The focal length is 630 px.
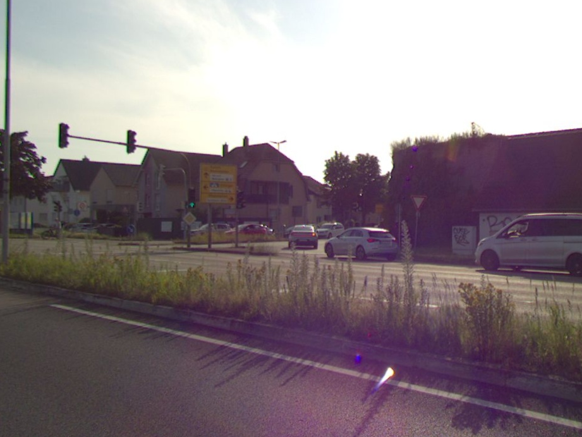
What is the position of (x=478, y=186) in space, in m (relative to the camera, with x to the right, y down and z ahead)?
(10.87, -1.82, 35.39)

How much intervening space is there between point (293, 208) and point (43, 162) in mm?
30345

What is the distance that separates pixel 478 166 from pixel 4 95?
25.9 meters

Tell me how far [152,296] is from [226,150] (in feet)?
236

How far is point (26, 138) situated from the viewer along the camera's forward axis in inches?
3200

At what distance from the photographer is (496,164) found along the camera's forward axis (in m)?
33.6

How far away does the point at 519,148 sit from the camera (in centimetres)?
3332

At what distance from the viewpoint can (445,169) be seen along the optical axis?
122 ft

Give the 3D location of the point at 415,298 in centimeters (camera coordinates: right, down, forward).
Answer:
(229, 143, 1140)

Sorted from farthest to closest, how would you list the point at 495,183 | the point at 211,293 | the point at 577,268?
1. the point at 495,183
2. the point at 577,268
3. the point at 211,293

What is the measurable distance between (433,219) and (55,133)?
20.6 m

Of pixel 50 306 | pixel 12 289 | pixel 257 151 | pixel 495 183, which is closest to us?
pixel 50 306

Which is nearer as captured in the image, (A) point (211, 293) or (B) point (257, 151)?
(A) point (211, 293)

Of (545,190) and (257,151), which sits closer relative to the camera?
(545,190)

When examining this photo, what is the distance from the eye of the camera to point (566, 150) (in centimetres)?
3081

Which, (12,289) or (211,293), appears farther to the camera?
(12,289)

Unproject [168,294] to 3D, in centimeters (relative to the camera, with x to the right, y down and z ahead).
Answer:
(-176, 109, 980)

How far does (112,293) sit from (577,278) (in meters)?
13.3

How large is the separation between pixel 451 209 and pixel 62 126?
68.3 feet

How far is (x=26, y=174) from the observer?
265 ft

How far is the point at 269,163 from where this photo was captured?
73.9 m

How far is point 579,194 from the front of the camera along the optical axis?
2837cm

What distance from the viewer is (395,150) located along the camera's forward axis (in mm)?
41947
